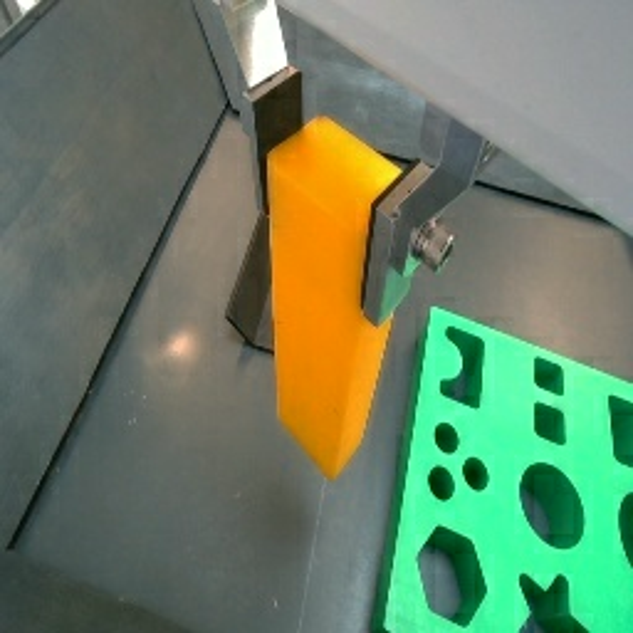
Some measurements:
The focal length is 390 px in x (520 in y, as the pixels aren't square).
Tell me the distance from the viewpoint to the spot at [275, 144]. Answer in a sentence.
The range from the camera to the spot at [275, 144] is 143 millimetres.

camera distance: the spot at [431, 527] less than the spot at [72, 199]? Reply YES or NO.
YES.

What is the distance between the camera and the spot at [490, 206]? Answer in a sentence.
The estimated depth of the spot at [490, 206] from the camera is 541 millimetres.

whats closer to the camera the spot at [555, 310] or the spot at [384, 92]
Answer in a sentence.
In the comparison between the spot at [555, 310] and the spot at [384, 92], the closer to the camera is the spot at [555, 310].

